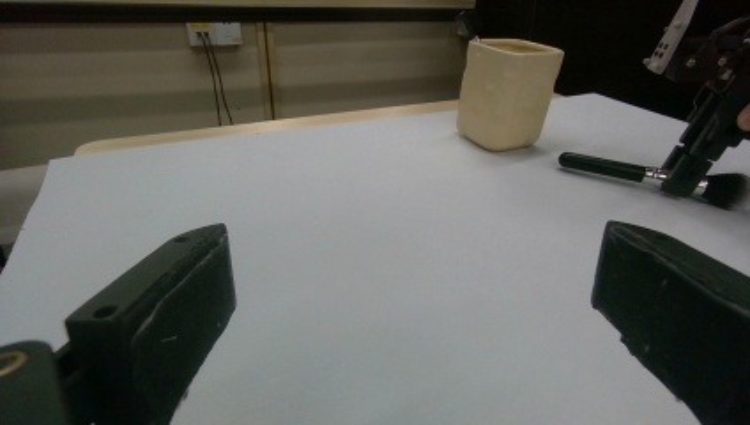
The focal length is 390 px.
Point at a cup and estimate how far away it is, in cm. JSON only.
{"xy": [510, 94], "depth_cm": 39.8}
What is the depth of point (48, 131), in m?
1.20
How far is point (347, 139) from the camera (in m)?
0.45
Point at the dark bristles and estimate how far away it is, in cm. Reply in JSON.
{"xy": [727, 190], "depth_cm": 33.9}
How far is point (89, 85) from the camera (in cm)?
119.6
